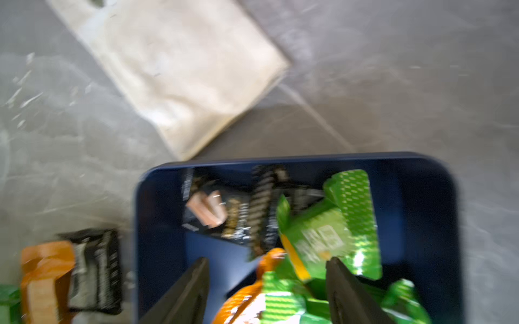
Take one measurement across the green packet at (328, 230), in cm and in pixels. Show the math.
Actual span ≈ 6.3 cm
Edge pixels: (280, 238), (375, 223)
Span in the image = √((375 − 280)² + (238 − 223)²) = 96 px
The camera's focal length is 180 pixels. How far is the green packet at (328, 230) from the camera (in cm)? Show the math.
Depth = focal length × actual span ÷ span in the image = 180 × 6.3 ÷ 96 = 11.8 cm
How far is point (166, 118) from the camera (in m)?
0.170
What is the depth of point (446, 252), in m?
0.102
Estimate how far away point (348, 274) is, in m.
0.074
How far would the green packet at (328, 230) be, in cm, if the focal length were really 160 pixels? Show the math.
Depth = focal length × actual span ÷ span in the image = 160 × 6.3 ÷ 96 = 10.5 cm
